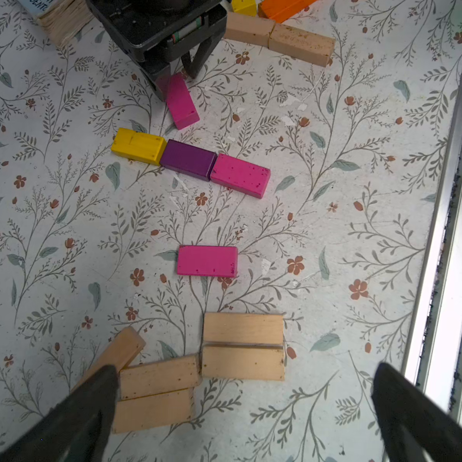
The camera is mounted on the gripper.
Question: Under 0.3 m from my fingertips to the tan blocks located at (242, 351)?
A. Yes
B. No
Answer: A.

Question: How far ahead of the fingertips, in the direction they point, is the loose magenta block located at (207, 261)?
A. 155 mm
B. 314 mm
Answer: A.

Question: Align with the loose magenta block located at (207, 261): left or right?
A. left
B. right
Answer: A.

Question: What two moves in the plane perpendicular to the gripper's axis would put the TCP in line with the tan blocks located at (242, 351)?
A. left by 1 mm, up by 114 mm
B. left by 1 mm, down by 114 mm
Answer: B.

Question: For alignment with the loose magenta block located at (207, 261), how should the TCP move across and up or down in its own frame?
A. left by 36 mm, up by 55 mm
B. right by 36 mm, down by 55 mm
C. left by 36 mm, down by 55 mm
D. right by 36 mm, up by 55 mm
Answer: C.

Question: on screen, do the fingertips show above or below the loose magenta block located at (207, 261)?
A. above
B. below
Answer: B.

